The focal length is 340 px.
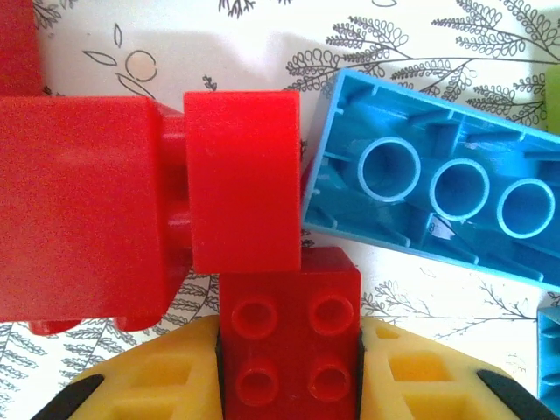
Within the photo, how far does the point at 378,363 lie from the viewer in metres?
0.07

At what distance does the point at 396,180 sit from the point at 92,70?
0.08 metres

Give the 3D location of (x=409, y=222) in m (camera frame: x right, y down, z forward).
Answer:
(0.032, 0.003, 0.086)

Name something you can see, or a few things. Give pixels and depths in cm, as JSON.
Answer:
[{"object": "upturned blue brick", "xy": [429, 188], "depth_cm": 7.0}, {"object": "red brick", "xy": [289, 350], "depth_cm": 7.6}, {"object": "counter", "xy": [420, 35], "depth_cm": 8.6}]

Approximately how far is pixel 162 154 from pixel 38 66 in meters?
0.05

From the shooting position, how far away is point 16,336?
0.09 m

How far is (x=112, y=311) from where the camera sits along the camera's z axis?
60 mm

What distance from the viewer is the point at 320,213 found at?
0.07 metres

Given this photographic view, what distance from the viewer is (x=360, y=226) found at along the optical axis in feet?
0.26

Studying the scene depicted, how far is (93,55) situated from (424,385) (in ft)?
0.33

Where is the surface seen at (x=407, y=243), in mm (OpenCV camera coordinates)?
(26, 7, 71)

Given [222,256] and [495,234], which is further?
[495,234]

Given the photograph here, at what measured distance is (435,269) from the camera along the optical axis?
3.84 inches

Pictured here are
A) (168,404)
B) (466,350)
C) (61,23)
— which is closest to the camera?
(168,404)

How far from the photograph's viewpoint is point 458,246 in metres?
0.08

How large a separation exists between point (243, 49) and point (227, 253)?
0.05m

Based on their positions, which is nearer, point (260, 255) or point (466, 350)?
point (260, 255)

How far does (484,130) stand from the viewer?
74mm
